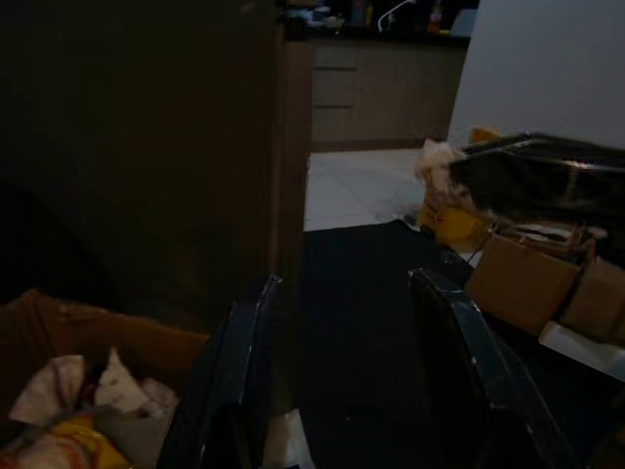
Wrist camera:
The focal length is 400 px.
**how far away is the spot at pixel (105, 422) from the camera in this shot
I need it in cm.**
approximately 33.7 centimeters

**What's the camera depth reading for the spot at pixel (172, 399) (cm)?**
approximately 41.2 centimeters

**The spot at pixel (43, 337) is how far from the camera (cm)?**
approximately 45.6 centimeters

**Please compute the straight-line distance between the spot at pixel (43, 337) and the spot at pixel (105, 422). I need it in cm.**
approximately 18.7 centimeters

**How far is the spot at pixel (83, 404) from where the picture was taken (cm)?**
approximately 37.4 centimeters

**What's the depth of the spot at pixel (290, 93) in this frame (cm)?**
approximately 57.0 centimeters

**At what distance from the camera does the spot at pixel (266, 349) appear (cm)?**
approximately 8.3 centimeters

